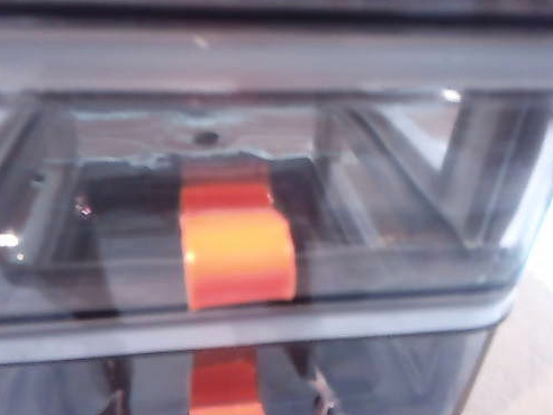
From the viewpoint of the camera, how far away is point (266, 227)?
8.4 centimetres

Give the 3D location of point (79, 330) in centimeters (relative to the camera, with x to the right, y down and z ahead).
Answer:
(-3.8, 2.3, 9.7)

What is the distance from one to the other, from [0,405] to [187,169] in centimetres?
6.7

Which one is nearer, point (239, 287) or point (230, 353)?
point (239, 287)

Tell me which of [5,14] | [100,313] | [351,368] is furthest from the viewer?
[351,368]

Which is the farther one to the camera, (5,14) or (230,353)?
(230,353)

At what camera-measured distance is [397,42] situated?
0.083 m

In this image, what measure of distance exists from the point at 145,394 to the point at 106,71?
0.230 feet

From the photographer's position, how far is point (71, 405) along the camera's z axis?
4.33 inches

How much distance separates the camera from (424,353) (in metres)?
0.122

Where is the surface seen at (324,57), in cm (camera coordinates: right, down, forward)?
(0.8, -2.4, 8.2)

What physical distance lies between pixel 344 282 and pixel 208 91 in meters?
0.050

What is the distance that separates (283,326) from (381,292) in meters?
0.022

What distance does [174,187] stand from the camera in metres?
0.090

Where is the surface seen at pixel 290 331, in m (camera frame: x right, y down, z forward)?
(0.003, 0.026, 0.106)

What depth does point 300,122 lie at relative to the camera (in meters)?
0.088

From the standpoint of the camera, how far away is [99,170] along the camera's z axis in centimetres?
8.6

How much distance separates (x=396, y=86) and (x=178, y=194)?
0.138 ft

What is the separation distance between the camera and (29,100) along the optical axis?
0.254ft

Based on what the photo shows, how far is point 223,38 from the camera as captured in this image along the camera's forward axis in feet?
0.254

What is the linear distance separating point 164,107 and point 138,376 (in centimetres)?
6.0

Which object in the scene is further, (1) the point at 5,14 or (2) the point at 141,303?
(2) the point at 141,303

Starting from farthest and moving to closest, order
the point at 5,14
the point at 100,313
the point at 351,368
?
the point at 351,368
the point at 100,313
the point at 5,14
